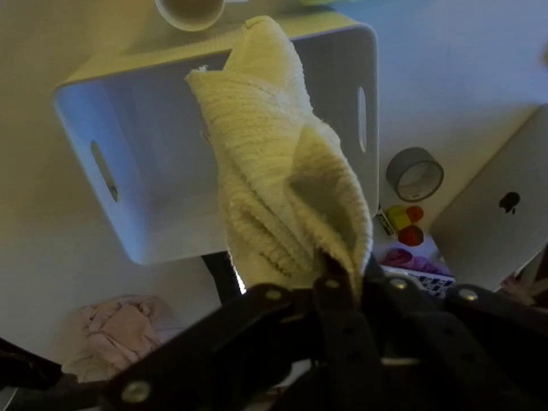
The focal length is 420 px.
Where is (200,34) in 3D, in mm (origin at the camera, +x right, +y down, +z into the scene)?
(-97, -225, 549)

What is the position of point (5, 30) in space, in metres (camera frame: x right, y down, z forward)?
(-0.366, -0.239, 0.566)

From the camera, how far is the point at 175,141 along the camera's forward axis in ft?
2.202

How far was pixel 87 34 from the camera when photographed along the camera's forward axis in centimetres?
58.5

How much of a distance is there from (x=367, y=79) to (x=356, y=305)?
18.54 inches

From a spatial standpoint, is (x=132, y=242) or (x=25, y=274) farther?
(x=25, y=274)

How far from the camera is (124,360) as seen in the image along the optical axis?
0.897 m

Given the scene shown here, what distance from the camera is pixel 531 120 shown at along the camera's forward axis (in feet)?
2.379

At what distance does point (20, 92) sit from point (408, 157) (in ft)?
2.053

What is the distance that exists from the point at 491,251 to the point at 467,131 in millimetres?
211

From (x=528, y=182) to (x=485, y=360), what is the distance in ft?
2.288

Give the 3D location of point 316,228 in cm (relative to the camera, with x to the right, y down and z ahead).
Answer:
(1.5, 0.8, 15.0)

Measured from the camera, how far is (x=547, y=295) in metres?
1.996

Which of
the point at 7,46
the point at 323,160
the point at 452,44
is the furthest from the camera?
the point at 452,44

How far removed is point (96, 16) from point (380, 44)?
0.411 metres

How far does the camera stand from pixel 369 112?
566mm

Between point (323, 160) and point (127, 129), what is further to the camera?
point (127, 129)

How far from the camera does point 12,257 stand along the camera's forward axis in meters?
0.792

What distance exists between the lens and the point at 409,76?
2.202 feet

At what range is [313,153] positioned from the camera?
0.506 ft

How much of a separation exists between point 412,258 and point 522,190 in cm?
28.0

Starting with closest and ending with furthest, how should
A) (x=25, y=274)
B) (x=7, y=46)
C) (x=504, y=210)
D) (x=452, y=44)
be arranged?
(x=7, y=46)
(x=452, y=44)
(x=504, y=210)
(x=25, y=274)

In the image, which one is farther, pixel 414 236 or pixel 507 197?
pixel 414 236
